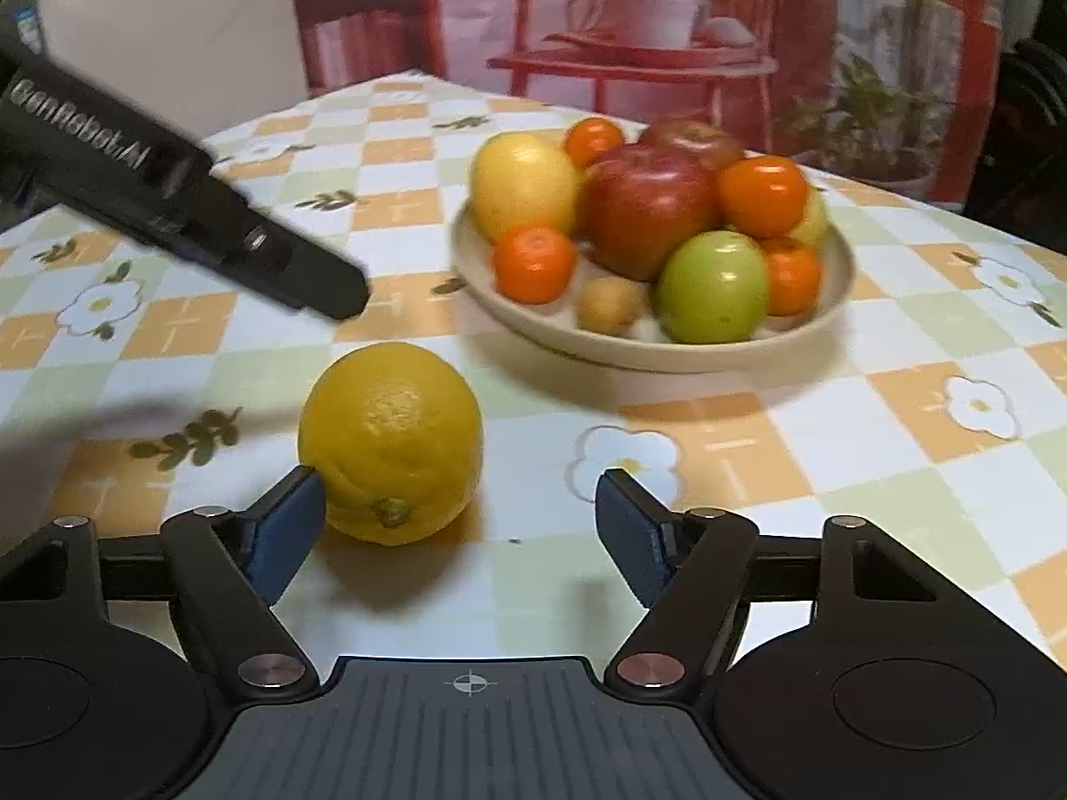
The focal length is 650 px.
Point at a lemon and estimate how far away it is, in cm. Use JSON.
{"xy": [391, 442], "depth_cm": 13.8}
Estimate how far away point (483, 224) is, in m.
0.306
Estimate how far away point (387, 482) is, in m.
0.138
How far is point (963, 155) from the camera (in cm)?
92.9
